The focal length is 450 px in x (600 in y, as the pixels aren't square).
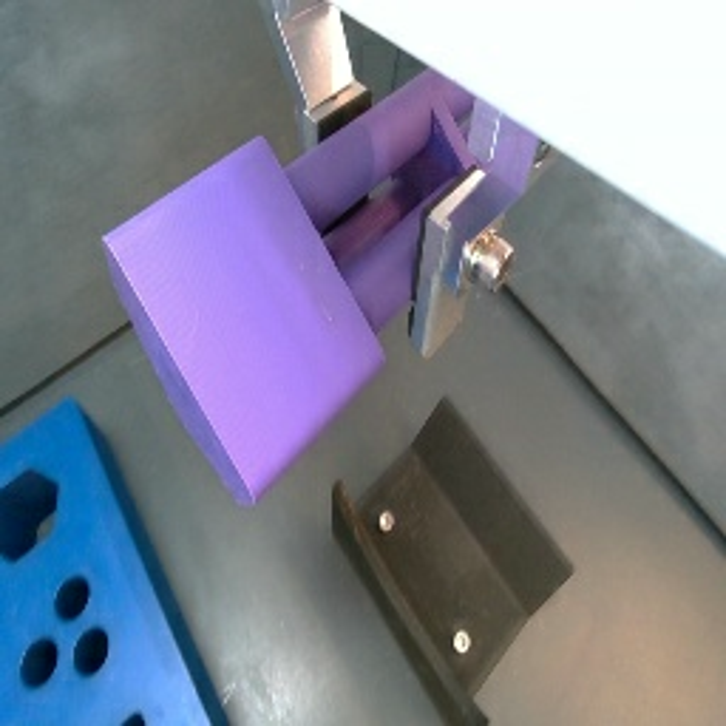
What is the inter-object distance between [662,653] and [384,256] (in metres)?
0.312

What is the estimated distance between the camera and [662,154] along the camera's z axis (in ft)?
0.194

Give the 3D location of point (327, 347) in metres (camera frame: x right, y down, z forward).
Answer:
(-0.007, -0.003, 0.111)

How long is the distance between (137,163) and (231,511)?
223mm

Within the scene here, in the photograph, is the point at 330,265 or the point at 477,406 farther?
the point at 477,406

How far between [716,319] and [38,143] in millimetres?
509

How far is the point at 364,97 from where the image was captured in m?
0.145

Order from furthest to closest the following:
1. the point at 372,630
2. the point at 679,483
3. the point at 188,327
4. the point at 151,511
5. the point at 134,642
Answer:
the point at 679,483, the point at 151,511, the point at 372,630, the point at 134,642, the point at 188,327

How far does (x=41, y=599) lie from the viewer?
0.249 m

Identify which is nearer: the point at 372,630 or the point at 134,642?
the point at 134,642

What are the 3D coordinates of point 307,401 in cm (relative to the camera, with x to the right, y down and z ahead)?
(-1.1, 0.6, 10.7)

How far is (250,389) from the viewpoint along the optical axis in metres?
0.101

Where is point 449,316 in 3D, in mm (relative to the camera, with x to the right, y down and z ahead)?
(30, -12, 140)

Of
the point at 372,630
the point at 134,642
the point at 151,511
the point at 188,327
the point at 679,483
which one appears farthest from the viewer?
the point at 679,483

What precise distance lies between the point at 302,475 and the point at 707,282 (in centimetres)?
32.1

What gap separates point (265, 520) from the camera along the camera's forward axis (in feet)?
1.055

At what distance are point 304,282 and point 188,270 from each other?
0.090 feet

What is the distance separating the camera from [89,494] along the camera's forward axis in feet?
0.895

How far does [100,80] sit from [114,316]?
136 millimetres

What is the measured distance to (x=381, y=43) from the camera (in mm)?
443

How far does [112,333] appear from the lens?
368 mm

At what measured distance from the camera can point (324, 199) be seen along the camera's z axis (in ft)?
0.416
